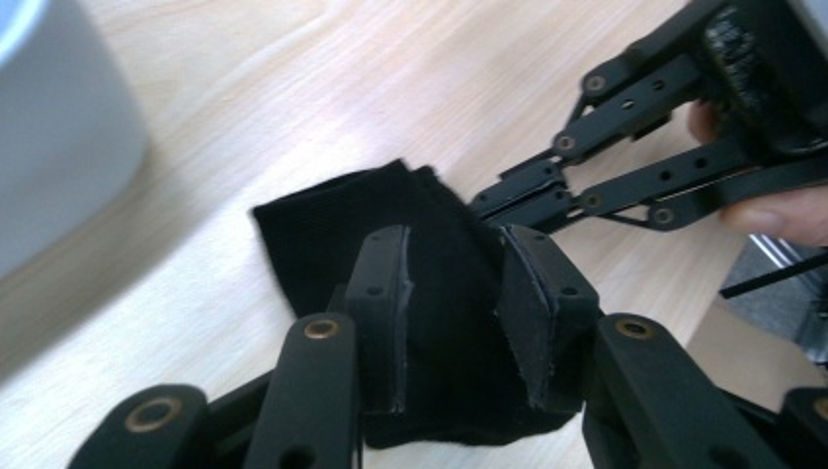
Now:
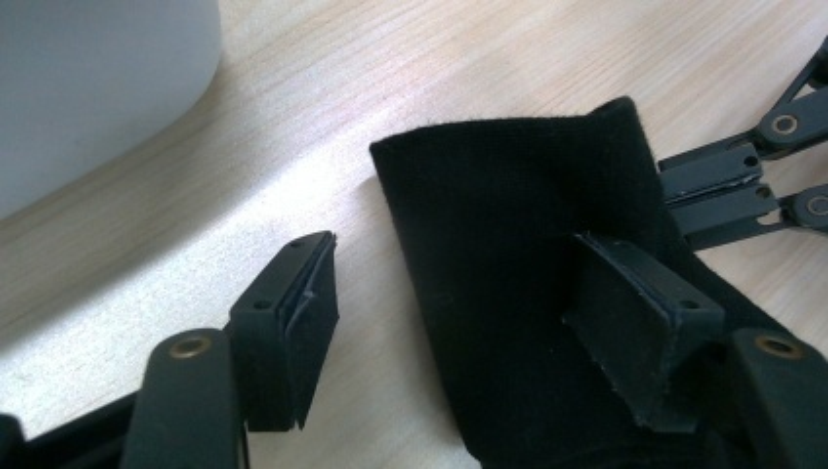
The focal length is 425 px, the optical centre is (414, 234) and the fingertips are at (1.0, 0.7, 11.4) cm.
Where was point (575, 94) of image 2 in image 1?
[440, 129]
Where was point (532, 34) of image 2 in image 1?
[400, 85]
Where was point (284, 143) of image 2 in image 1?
[206, 199]
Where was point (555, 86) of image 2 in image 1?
[423, 125]
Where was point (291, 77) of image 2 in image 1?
[206, 147]
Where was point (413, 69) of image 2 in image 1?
[304, 127]
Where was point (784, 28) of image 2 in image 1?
[613, 53]
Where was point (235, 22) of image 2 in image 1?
[156, 111]
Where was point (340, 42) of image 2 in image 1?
[244, 113]
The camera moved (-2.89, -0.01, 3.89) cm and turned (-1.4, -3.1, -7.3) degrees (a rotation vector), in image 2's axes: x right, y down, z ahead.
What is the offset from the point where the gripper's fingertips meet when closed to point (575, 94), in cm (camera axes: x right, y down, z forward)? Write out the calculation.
Match in image 1: (440, 129)
Lens distortion: small
Corrected for the turn = (440, 129) rotated by (1.4, 3.1, 7.3) degrees = (477, 123)
Shift in x = 477 − 575 = -98 px
Pixels from centre = 477 − 414 = 63 px
Depth = (focal length × move right − pixels from centre × move ahead) / shift = (425 × (-2.89) − 63 × 3.89) / (-98) = (-1228.25 − 245.07) / (-98) = -1473.32 / (-98) = 15.0 cm
Right of the camera = (x − centre x) × depth / focal length = (575 − 414) × 15.0 / 425 = 5.7 cm
Down from the camera = (y − centre y) × depth / focal length = (94 − 234) × 15.0 / 425 = -4.9 cm
Offset = (right, down, depth) − fingertips = (5.7, -4.9, 15.0) − (1.0, 0.7, 11.4) = (4.7, -5.6, 3.6) cm
Between the fingers? no
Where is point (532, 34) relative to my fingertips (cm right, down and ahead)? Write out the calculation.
Match in image 1: (400, 85)
Lens distortion: small
Corrected for the turn = (400, 85) rotated by (1.4, 3.1, 7.3) degrees = (443, 74)
Shift in x = 443 − 532 = -89 px
Pixels from centre = 443 − 414 = 29 px
Depth = (focal length × move right − pixels from centre × move ahead) / shift = (425 × (-2.89) − 29 × 3.89) / (-89) = (-1228.25 − 112.81) / (-89) = -1341.06 / (-89) = 15.1 cm
Right of the camera = (x − centre x) × depth / focal length = (532 − 414) × 15.1 / 425 = 4.2 cm
Down from the camera = (y − centre y) × depth / focal length = (34 − 234) × 15.1 / 425 = -7.1 cm
Offset = (right, down, depth) − fingertips = (4.2, -7.1, 15.1) − (1.0, 0.7, 11.4) = (3.2, -7.8, 3.7) cm
Between the fingers? no
